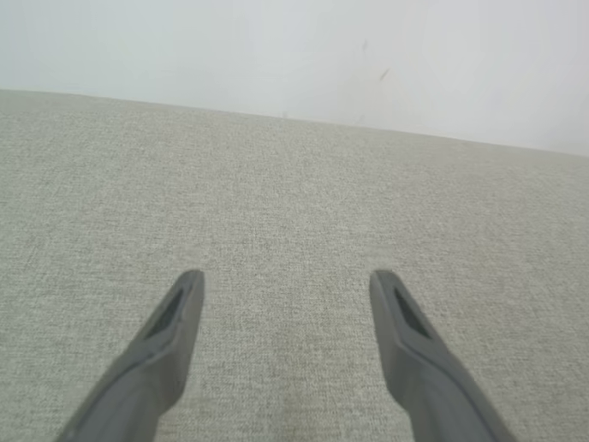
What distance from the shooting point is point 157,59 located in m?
0.495

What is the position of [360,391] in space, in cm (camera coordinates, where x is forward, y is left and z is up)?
(16.2, -2.6, -6.7)

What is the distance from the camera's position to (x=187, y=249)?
0.205 metres

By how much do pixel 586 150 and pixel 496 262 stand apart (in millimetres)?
546

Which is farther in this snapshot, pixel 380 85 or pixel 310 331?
pixel 380 85

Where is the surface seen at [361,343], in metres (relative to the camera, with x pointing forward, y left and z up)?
(0.179, -0.028, -0.053)

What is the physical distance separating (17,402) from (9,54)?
0.476 m

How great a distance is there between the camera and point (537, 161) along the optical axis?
0.397 meters

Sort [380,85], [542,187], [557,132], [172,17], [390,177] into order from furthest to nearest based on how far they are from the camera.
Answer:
[557,132] > [380,85] > [172,17] > [542,187] > [390,177]

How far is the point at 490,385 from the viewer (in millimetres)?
174

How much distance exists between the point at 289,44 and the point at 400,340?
19.28 inches

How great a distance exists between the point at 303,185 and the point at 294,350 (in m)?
0.125

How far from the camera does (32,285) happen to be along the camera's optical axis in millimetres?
174

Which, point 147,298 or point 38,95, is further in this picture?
point 38,95

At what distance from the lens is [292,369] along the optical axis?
16.4cm

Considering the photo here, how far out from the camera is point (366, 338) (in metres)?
0.181

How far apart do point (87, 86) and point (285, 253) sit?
418 mm

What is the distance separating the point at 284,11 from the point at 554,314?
0.422 meters

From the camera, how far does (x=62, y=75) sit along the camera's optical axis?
488 mm

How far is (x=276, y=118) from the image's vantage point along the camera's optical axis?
36.6 centimetres

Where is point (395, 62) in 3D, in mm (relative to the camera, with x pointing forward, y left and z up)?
(537, -125, 198)

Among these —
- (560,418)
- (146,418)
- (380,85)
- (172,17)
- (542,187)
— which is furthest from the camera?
(380,85)

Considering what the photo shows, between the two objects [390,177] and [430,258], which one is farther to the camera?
[390,177]
